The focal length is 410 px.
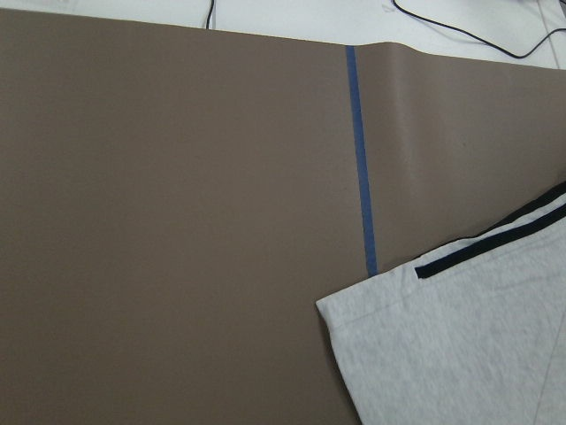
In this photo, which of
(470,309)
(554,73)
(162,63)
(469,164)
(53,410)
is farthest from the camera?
(554,73)

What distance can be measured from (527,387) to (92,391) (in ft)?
1.180

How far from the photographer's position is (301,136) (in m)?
0.406

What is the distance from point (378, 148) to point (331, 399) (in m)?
0.240

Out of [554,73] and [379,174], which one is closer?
[379,174]

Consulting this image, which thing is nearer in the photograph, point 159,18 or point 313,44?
point 313,44

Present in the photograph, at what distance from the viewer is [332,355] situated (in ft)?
1.121

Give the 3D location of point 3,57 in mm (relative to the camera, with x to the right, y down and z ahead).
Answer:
(-257, -144, 374)

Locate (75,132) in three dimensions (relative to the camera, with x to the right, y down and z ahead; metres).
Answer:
(-0.184, -0.073, 0.364)

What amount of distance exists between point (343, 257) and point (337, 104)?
0.162m

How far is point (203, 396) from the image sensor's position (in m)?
0.313

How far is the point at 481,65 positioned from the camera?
1.590 feet

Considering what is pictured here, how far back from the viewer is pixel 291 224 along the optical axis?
373mm

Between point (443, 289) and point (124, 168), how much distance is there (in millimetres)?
306

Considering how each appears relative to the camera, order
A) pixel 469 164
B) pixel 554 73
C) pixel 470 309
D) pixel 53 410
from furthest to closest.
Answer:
pixel 554 73, pixel 469 164, pixel 470 309, pixel 53 410

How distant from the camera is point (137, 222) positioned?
1.141 feet

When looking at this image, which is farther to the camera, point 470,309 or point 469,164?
point 469,164

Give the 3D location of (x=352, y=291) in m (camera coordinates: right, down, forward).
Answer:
(0.060, 0.067, 0.359)

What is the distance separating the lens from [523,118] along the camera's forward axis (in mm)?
470

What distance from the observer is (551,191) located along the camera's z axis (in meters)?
0.441

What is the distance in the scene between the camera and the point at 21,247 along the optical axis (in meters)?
0.324

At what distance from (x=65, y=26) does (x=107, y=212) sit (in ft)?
0.650

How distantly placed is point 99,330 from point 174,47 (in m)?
0.276
